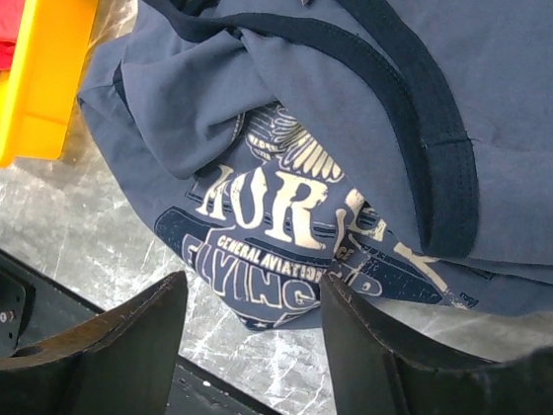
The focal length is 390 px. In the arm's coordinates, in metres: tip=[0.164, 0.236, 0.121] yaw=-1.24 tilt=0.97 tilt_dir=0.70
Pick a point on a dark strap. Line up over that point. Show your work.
Dark strap: at (445, 237)
Going straight down, the gripper lands at: (300, 272)
Error right in the image ≈ 0.065 m
Error up in the image ≈ 0.018 m
Image right, in the arm's axes = (cos(yaw), sin(yaw)) = (cos(-1.24), sin(-1.24)) = (0.325, -0.946)
Image up, in the arm's axes = (-sin(yaw), cos(yaw)) = (0.946, 0.325)
Move = error right * image right + error up * image up = 0.065 * (0.325, -0.946) + 0.018 * (0.946, 0.325) = (0.038, -0.056) m
Target = tip + move = (0.164, 0.236) + (0.038, -0.056) = (0.202, 0.180) m
Distance to move = sqrt(0.038^2 + (-0.056)^2) = 0.068 m
Lined up already (within 0.02 m)? 0.068 >= 0.02, so no
